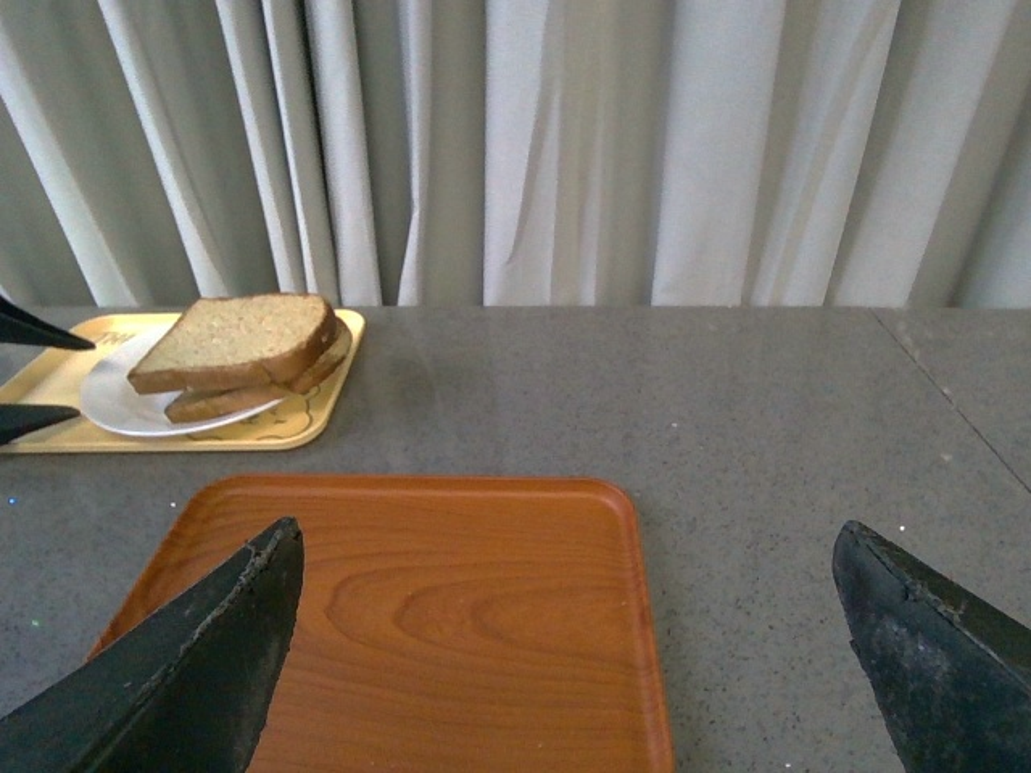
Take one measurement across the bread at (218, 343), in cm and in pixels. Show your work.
Real size ≈ 14.4 cm
Edge pixels: (149, 350), (334, 334)
Apparent size = √((334 − 149)² + (350 − 334)²) = 186 px
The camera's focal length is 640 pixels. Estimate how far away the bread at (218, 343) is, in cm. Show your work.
Distance = focal length × real size ÷ apparent size = 640 × 14.4 ÷ 186 = 49.5 cm
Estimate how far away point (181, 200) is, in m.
0.65
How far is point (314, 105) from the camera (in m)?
0.60
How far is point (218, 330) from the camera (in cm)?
51.7
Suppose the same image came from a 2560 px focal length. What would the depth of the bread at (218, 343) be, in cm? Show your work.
Distance = focal length × real size ÷ apparent size = 2560 × 14.4 ÷ 186 = 198.2 cm
